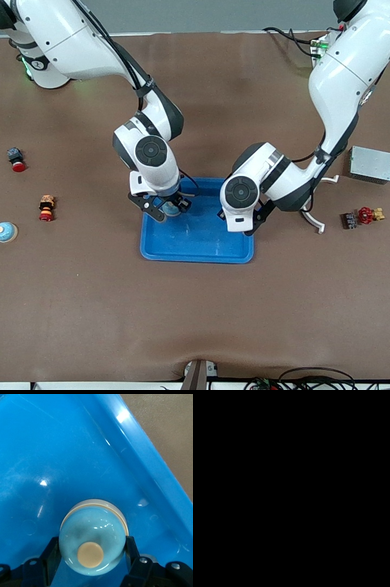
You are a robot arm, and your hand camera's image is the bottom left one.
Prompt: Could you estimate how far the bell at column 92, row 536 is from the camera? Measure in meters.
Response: approximately 0.13 m

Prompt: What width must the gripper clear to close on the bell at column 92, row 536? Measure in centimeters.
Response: approximately 5 cm

